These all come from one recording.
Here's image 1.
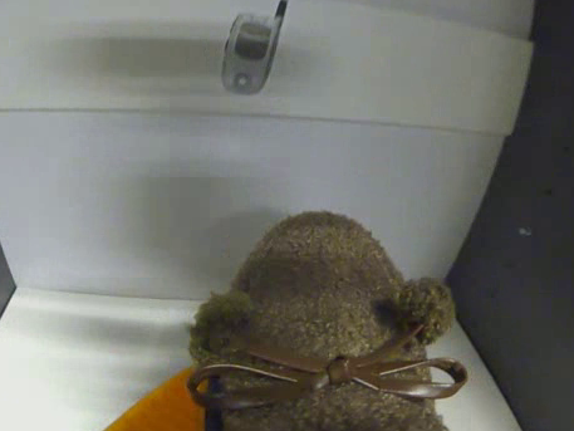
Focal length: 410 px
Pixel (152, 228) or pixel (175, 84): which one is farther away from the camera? pixel (152, 228)
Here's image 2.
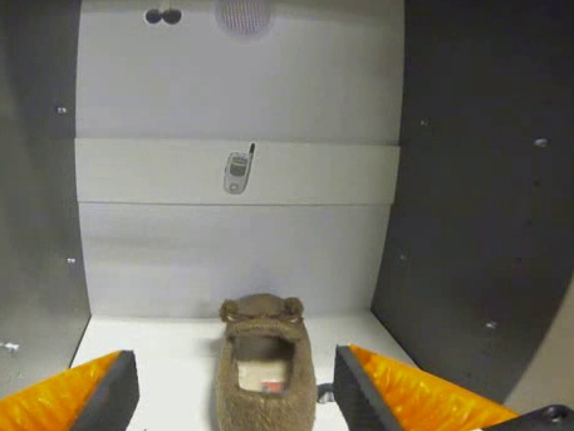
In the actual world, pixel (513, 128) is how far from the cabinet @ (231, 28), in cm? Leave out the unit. 27.8
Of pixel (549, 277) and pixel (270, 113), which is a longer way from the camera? pixel (270, 113)
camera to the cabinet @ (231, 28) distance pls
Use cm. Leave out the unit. 36.2
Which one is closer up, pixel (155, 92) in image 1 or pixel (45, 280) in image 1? pixel (155, 92) in image 1
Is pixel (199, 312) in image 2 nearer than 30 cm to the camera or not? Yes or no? no
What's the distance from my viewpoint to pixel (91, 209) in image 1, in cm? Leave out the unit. 23.2
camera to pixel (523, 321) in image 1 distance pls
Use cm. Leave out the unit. 22.6
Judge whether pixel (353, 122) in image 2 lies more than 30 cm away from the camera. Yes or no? yes
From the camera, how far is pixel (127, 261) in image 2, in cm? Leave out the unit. 41.5
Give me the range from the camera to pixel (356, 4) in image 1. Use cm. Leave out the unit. 18.6
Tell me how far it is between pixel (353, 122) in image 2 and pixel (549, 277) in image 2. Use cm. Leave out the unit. 26.6
